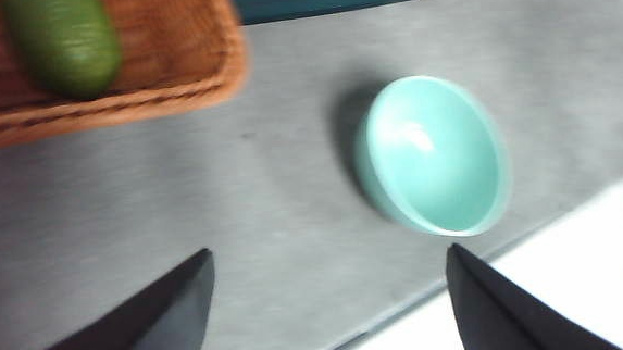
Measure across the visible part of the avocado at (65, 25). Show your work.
Actual size ≈ 5.1 cm
Edges: (15, 52), (103, 5)
Apparent size = √((103 - 15)² + (52 - 5)²) = 100 px
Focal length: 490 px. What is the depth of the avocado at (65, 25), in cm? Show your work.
Depth = focal length · actual size / apparent size = 490 · 5.1 / 100 = 25.0 cm
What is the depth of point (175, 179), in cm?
31.4
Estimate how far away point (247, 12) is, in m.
0.38
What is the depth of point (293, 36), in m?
0.39
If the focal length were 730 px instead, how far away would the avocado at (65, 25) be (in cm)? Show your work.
Depth = focal length · actual size / apparent size = 730 · 5.1 / 100 = 37.2 cm
